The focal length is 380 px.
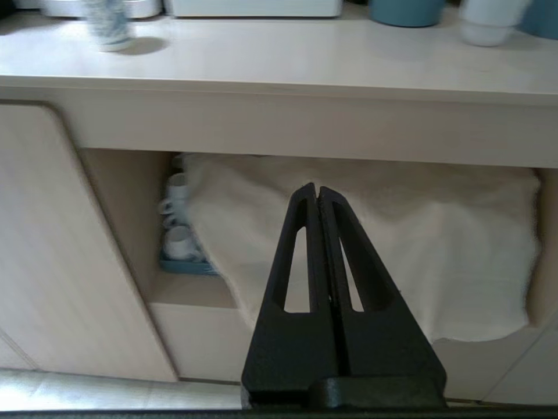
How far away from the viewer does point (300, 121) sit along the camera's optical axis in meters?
0.475

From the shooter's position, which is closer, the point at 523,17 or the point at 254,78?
the point at 254,78

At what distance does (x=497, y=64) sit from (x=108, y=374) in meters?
1.136

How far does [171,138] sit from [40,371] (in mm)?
984

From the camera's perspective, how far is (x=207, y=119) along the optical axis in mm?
486

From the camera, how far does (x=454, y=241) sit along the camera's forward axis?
0.711m

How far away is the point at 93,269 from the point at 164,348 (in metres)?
0.313

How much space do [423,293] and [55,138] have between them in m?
0.683

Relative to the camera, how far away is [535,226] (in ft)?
2.435

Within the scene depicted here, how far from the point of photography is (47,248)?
68.2cm

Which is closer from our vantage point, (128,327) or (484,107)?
(484,107)

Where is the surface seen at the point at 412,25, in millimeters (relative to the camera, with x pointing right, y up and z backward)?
(211, 290, -593)

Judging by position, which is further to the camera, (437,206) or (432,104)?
(437,206)

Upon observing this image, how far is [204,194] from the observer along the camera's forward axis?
0.786 m

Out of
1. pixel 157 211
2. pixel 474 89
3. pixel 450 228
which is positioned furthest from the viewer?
pixel 157 211

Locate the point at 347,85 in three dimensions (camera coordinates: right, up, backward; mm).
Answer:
(79, 144, -437)

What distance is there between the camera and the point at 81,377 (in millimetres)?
1085

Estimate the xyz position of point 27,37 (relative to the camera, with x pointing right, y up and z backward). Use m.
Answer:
(-0.379, 0.259, -0.576)

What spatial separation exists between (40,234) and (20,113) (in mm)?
247

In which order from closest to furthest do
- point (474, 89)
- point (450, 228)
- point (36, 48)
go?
point (474, 89) → point (36, 48) → point (450, 228)

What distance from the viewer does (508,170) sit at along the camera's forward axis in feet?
2.455

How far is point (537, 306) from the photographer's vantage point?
74.6 cm

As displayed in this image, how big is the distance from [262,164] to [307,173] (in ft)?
0.339
